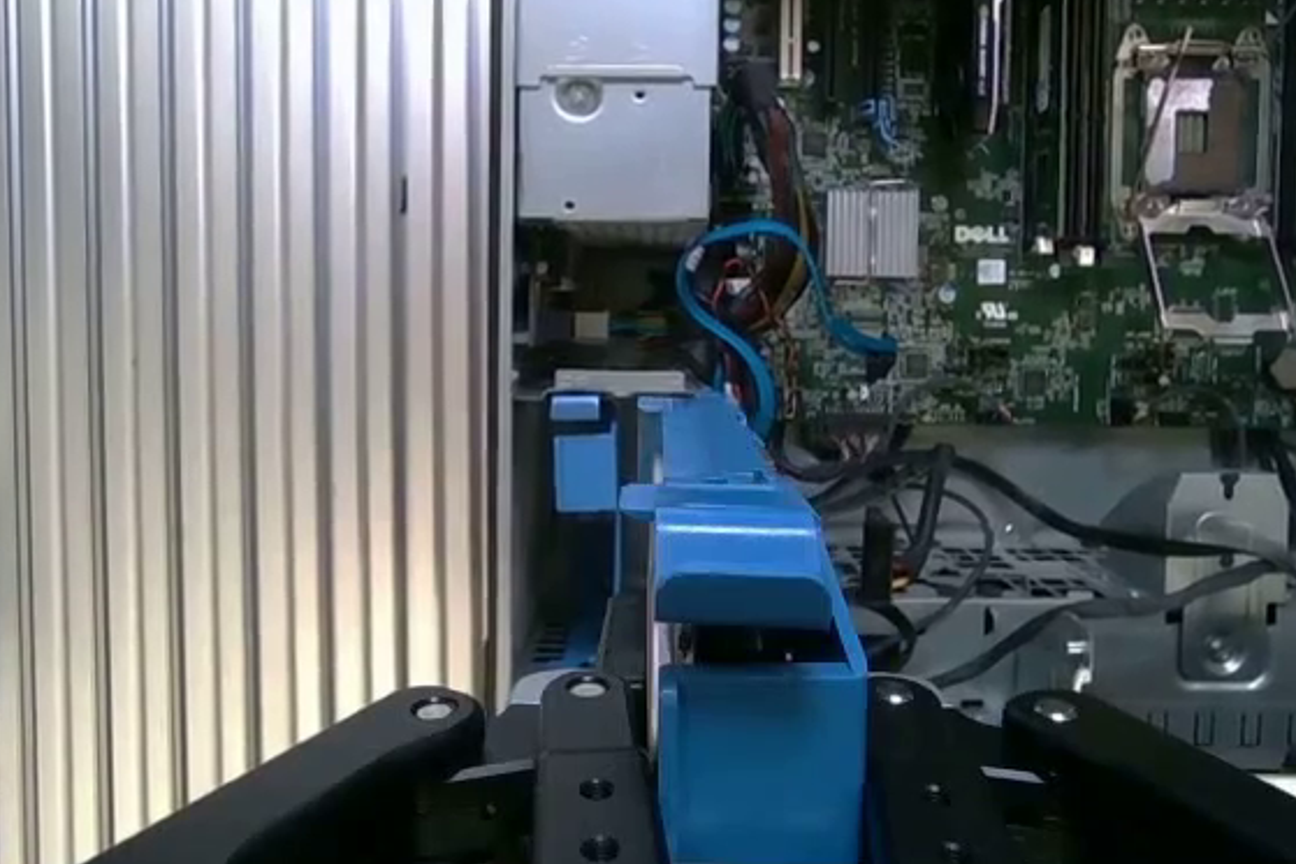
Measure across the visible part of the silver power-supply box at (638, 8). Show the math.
Actual span ≈ 6.4 cm
Opposite edges: (519, 6), (718, 10)
Span in pixels = √((718 - 519)² + (10 - 6)²) = 199 px
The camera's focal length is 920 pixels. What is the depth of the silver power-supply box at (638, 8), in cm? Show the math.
Depth = focal length · actual span / span in pixels = 920 · 6.4 / 199 = 29.6 cm
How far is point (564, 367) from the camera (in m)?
0.350
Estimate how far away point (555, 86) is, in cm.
29.8
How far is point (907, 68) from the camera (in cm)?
43.8
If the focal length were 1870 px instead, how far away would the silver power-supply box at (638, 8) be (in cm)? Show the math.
Depth = focal length · actual span / span in pixels = 1870 · 6.4 / 199 = 60.1 cm
